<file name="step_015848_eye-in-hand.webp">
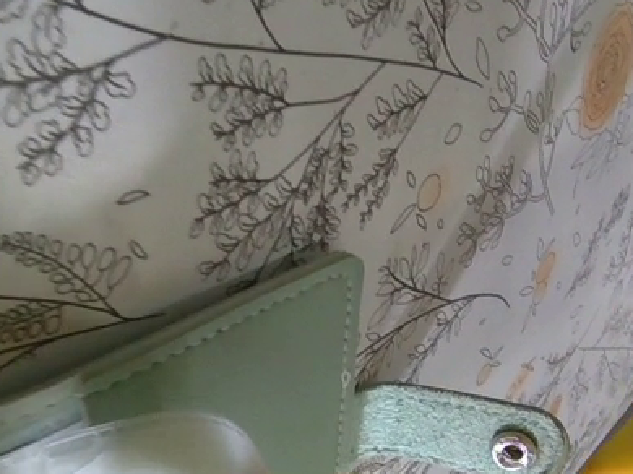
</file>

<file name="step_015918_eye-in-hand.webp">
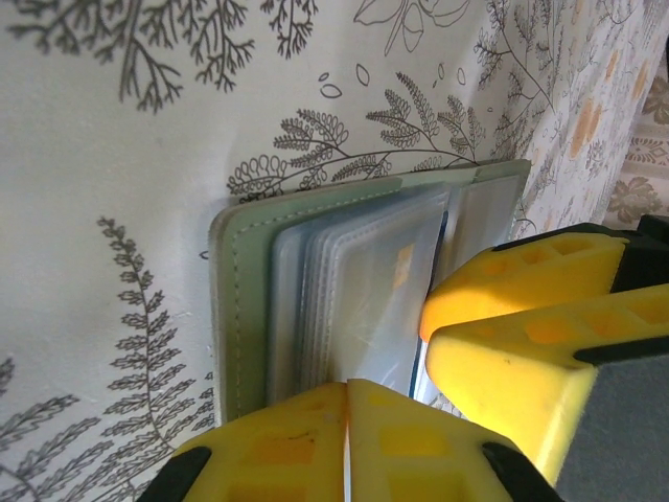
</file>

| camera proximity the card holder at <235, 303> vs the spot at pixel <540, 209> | the card holder at <235, 303> |
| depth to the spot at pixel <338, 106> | 3.3 inches |
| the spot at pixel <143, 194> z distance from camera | 2.3 inches |
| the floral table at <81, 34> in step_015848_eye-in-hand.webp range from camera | 2.9 inches |
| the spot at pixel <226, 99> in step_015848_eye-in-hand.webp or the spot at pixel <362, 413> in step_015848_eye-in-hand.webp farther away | the spot at pixel <362, 413> in step_015848_eye-in-hand.webp |
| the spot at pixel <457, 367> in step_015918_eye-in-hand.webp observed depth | 4.1 inches |
